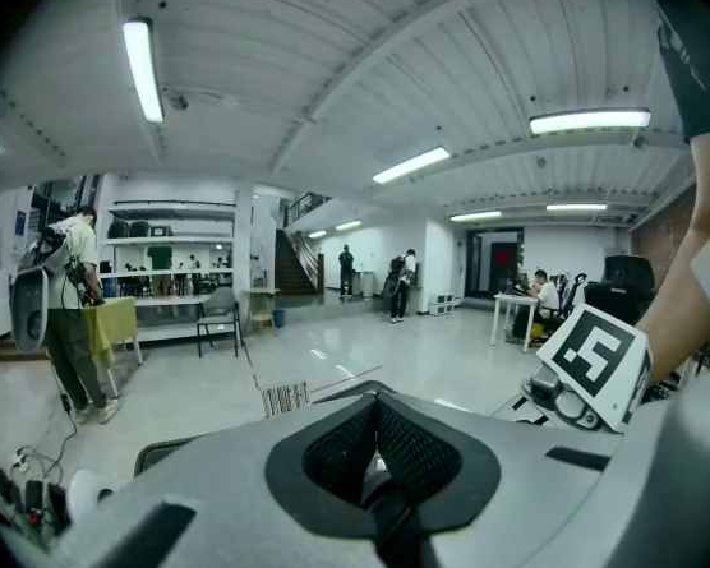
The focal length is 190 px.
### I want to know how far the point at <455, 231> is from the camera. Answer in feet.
16.7 ft

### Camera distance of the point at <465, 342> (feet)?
8.4 ft

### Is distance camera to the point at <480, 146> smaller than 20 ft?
yes

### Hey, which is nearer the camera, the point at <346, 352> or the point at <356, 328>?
the point at <346, 352>

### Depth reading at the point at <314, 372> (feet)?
5.8 ft

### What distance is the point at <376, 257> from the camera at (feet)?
17.6 ft

